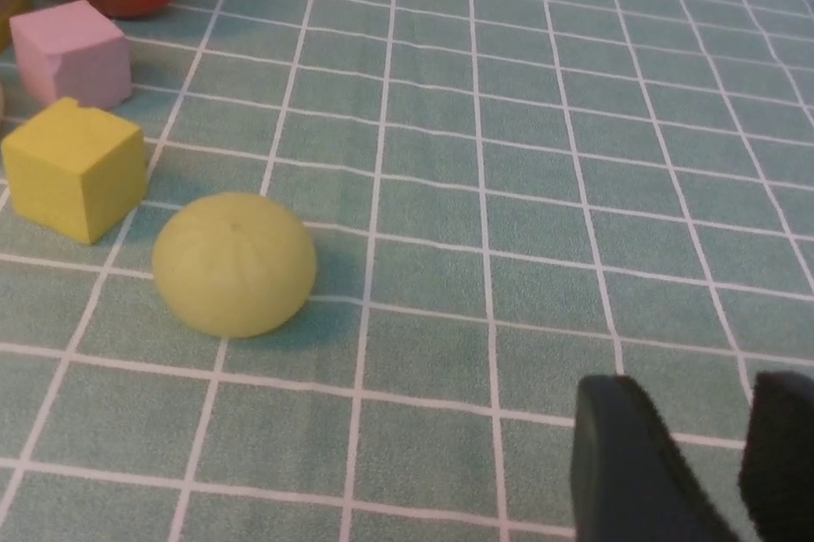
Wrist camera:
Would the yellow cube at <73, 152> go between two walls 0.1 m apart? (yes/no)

yes

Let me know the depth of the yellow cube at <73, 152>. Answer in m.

about 0.282 m

